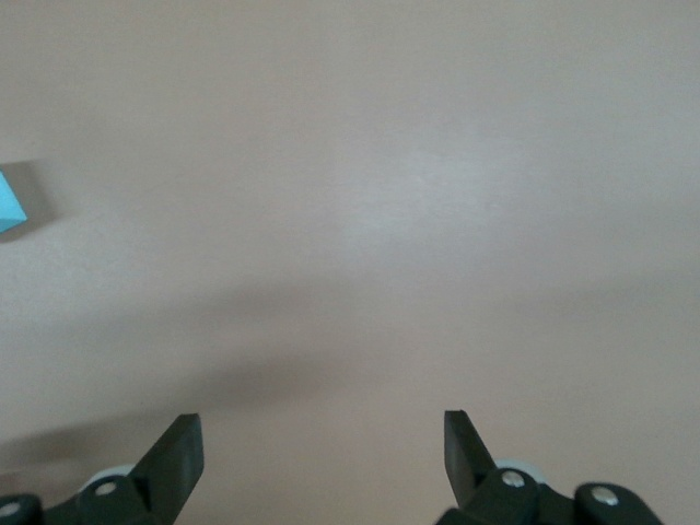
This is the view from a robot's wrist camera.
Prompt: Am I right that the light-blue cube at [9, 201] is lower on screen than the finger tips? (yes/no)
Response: No

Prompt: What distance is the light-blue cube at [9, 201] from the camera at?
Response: 40.3 cm

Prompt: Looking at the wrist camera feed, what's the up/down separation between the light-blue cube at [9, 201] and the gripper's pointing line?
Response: 9.1 cm up

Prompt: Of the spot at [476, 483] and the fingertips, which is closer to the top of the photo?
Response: The fingertips

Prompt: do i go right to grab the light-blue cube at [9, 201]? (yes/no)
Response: No

